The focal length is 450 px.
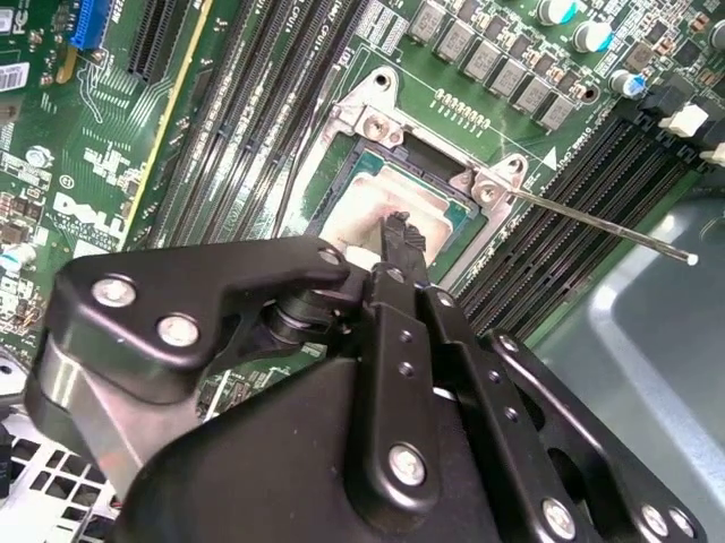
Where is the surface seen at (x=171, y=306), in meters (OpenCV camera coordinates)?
(-0.031, 0.006, 0.073)

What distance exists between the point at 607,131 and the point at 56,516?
0.301 metres

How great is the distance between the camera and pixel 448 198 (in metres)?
0.162

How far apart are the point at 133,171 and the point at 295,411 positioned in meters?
0.129

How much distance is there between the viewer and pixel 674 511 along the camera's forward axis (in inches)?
3.46

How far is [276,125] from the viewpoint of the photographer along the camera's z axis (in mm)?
151

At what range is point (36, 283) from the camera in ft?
0.606

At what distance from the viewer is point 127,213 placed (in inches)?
6.60

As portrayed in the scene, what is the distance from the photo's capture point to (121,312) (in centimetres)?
6.7

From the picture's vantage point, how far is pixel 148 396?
6.6 centimetres

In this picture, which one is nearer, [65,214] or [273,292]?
[273,292]

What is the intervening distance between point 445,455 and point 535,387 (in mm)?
42

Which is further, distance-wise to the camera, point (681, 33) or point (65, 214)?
point (65, 214)

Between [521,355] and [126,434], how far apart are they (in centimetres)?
9.4

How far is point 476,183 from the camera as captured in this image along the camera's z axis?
158 mm

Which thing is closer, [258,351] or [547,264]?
[258,351]

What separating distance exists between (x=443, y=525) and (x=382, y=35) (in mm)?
133

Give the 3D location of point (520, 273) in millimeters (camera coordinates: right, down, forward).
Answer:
(64, 2, 180)

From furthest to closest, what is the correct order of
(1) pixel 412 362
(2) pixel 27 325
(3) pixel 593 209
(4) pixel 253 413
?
(2) pixel 27 325 → (3) pixel 593 209 → (1) pixel 412 362 → (4) pixel 253 413

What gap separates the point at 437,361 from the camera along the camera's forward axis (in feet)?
0.360

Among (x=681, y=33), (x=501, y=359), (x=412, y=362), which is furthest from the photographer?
(x=681, y=33)

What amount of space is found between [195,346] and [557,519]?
0.061 m

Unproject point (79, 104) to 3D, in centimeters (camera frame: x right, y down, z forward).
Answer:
(-9.5, -5.5, 15.0)
